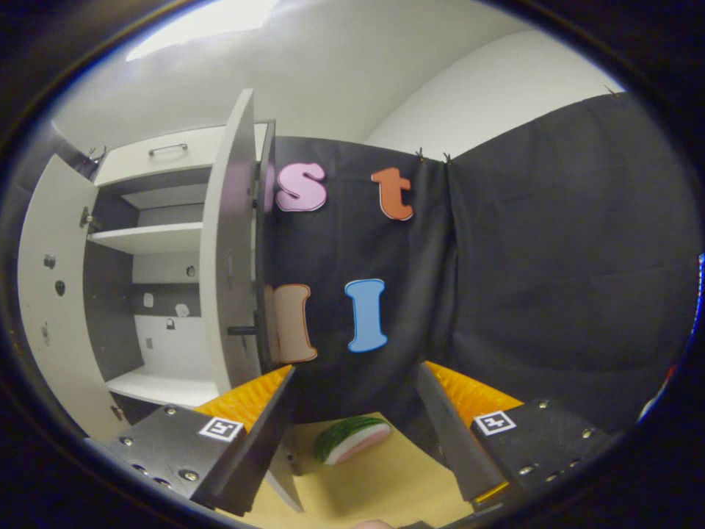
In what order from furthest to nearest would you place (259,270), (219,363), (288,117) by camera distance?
(288,117) > (259,270) > (219,363)

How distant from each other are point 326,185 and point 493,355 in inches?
42.52

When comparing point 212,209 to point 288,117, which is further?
point 288,117

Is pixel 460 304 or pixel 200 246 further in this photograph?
pixel 460 304

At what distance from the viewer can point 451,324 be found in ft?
3.356

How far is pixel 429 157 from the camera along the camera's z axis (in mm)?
1196

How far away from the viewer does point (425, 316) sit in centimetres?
95.9

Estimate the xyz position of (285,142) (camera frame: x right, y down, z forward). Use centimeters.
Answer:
(-29.5, -61.1, 87.6)

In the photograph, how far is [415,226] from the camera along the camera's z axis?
3.334 ft

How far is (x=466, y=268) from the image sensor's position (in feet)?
3.305

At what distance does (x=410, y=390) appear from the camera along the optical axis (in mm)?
927

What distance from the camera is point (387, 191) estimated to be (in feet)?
3.250

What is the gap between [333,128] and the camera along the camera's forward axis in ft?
7.262

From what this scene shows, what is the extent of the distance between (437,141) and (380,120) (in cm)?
113.5

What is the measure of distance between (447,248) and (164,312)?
1204 millimetres

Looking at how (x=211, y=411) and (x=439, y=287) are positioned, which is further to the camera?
(x=439, y=287)

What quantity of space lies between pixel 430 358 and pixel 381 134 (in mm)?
2305

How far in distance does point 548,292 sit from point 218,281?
3.136 feet

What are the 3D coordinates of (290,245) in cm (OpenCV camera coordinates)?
(-22.1, -7.6, 81.5)

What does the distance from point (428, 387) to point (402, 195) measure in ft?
3.364

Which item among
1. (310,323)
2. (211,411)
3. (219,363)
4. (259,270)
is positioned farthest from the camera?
(310,323)

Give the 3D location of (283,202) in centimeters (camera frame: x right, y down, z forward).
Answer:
(-25.4, -26.2, 81.8)

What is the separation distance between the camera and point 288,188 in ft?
2.728
